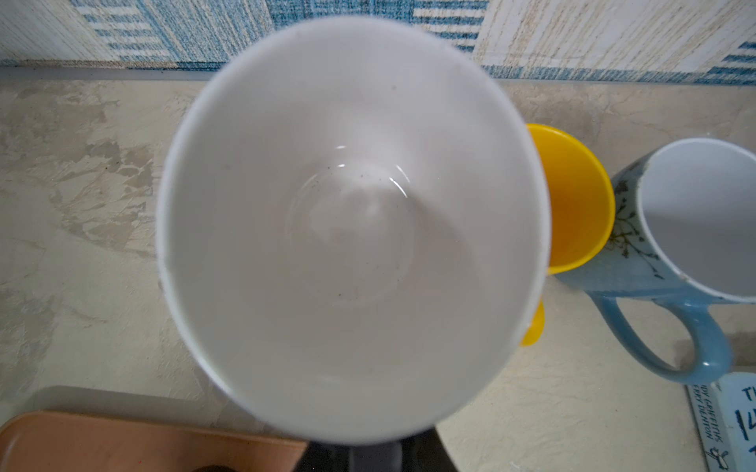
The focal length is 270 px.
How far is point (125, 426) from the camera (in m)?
0.20
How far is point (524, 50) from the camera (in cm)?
28.2
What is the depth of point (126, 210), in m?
0.26
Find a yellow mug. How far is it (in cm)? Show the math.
Location: (581, 190)
Endpoints: (566, 133), (585, 261)
Apparent span = sqrt((585 - 566)**2 + (261 - 133)**2) = 129 px
Physical span ~ 6.9 cm
Distance from the camera = focal length * physical span / apparent span = 270 * 6.9 / 129 = 14.4 cm
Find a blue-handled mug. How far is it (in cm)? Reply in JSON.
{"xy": [665, 197], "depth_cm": 18.0}
